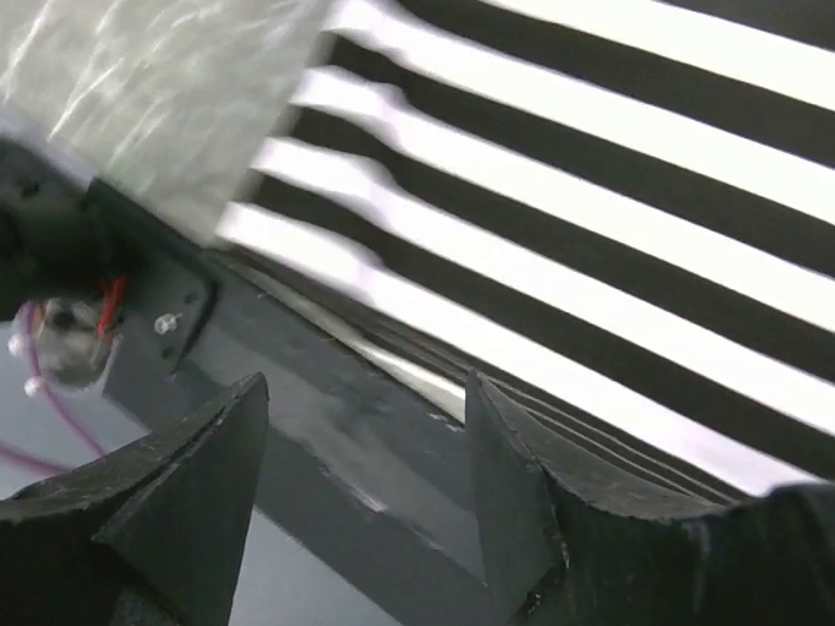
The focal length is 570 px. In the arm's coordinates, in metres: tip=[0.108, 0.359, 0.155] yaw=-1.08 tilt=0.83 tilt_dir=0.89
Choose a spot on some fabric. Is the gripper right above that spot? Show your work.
Fabric: at (564, 175)
Spot straight below the gripper: (493, 322)
Gap right in the picture: about 0.031 m
Gap up in the picture: about 0.069 m
Picture right, in the arm's axes = (cos(yaw), sin(yaw)) = (cos(-1.08), sin(-1.08)) = (0.471, -0.882)
Picture up, in the arm's axes = (-sin(yaw), cos(yaw)) = (0.882, 0.471)
Move = gap right * picture right + gap up * picture up = 0.031 * (0.471, -0.882) + 0.069 * (0.882, 0.471) = (0.075, 0.005) m
New position = tip + move = (0.108, 0.359) + (0.075, 0.005) = (0.183, 0.364) m
Distance to move = sqrt(0.075^2 + 0.005^2) = 0.075 m
Lined up (within 0.02 m)? 0.075 >= 0.02, so no
